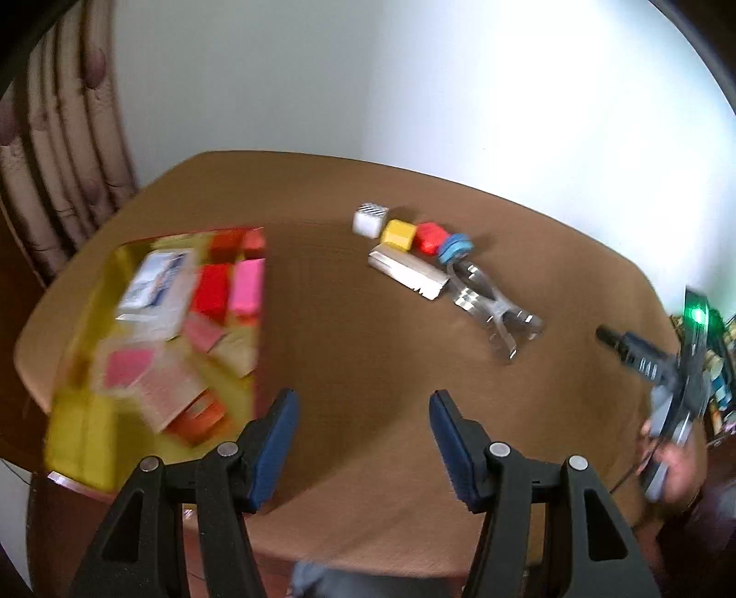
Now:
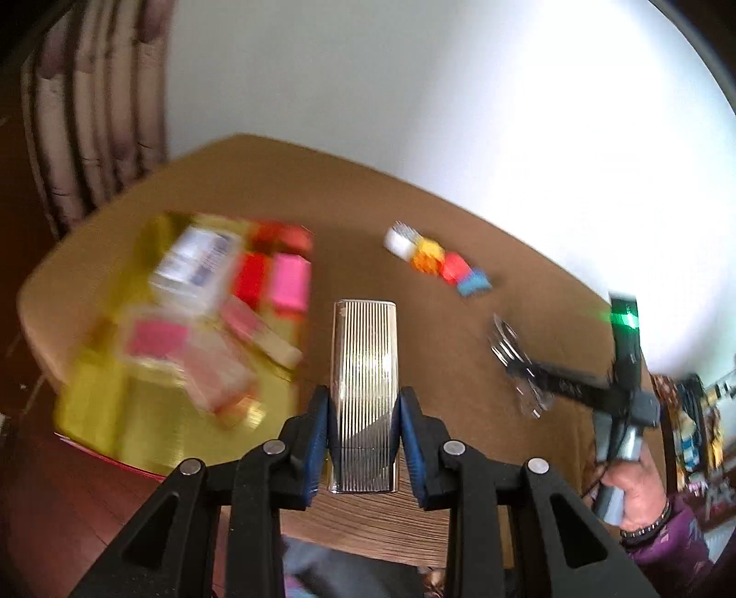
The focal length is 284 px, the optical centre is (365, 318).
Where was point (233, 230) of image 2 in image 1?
[192, 246]
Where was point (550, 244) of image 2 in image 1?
[539, 199]
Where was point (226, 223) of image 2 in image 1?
[186, 241]
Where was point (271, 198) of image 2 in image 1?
[233, 207]
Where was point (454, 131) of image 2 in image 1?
[412, 101]
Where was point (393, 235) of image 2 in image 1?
[360, 216]
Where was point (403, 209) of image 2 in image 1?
[373, 191]
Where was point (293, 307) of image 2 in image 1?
[251, 310]
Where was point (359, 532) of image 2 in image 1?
[353, 546]
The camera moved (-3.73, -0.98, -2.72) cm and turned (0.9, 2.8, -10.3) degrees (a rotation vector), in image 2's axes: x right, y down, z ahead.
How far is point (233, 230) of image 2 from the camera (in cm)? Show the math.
Match in image 1: (192, 246)
Lens distortion: too large to triangulate
Estimated depth ~ 25.8 cm
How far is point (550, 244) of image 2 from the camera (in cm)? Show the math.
Match in image 1: (539, 199)
Lens distortion: too large to triangulate
Estimated depth ~ 53.9 cm
